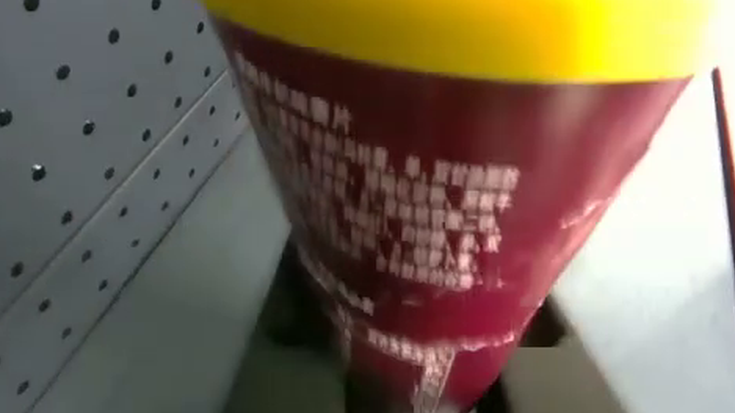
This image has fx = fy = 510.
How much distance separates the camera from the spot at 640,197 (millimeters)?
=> That's 302 millimeters.
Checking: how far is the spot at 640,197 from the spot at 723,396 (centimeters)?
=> Looks like 11.7 centimeters.
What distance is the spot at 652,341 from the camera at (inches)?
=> The camera is 9.5 inches from the spot at 652,341.
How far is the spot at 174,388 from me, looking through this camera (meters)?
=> Approximately 0.217 meters.
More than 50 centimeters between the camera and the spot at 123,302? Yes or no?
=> No.
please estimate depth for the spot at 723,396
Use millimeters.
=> Around 225 millimeters.
